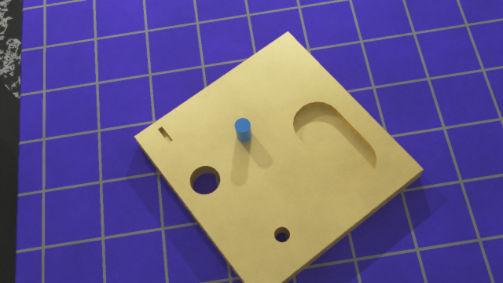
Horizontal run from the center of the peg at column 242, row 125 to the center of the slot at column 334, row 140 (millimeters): 80mm
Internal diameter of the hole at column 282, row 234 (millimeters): 13mm
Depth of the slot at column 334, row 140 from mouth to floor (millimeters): 9mm
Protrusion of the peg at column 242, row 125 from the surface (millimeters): 20mm
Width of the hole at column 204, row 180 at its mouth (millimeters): 27mm
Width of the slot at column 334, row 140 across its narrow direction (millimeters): 44mm
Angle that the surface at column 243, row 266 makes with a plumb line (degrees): 90 deg
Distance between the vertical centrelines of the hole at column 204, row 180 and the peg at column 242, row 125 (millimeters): 54mm
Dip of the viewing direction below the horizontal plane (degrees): 65 deg
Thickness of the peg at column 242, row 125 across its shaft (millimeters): 14mm
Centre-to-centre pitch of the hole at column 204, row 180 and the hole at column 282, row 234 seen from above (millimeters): 82mm
